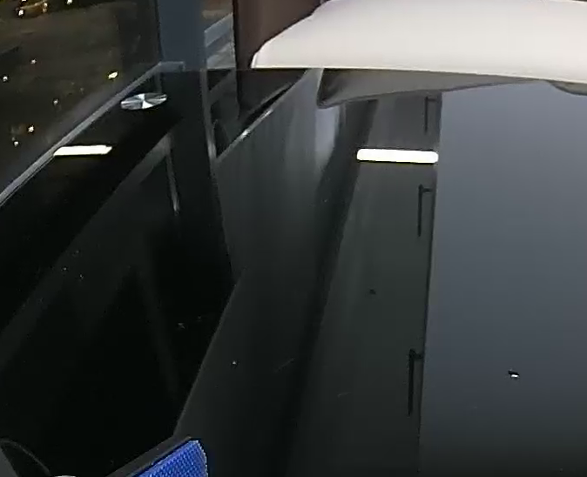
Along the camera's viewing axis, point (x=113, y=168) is 41.9 centimeters out.
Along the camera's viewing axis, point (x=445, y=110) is 46.0 centimeters out.
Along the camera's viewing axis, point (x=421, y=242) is 30.6 centimeters out.
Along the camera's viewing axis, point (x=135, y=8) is 191.7 centimeters out.
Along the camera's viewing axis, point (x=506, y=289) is 26.7 centimeters out.
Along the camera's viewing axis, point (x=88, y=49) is 170.3 centimeters out.
